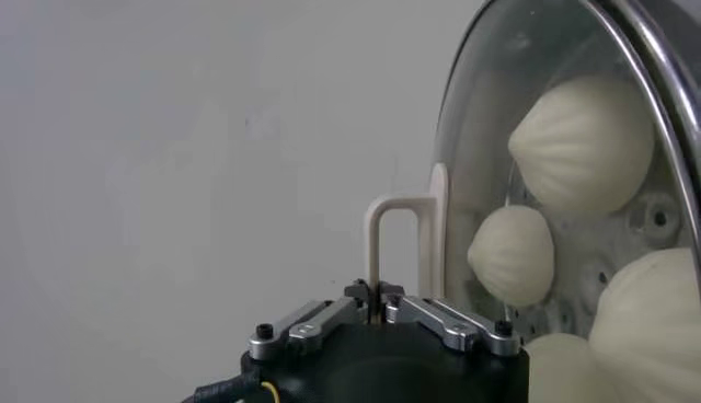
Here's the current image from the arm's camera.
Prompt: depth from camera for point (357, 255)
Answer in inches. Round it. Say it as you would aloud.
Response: twenty-one inches

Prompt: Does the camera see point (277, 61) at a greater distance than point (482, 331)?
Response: yes

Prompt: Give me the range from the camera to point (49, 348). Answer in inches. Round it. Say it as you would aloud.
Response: twenty inches

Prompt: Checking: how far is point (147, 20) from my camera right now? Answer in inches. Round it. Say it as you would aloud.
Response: twenty inches

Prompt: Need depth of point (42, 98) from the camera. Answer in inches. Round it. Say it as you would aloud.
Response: twenty inches

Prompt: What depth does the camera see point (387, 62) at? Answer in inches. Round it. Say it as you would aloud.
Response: twenty inches

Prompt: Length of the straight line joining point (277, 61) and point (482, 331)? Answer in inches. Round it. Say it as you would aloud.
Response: eighteen inches

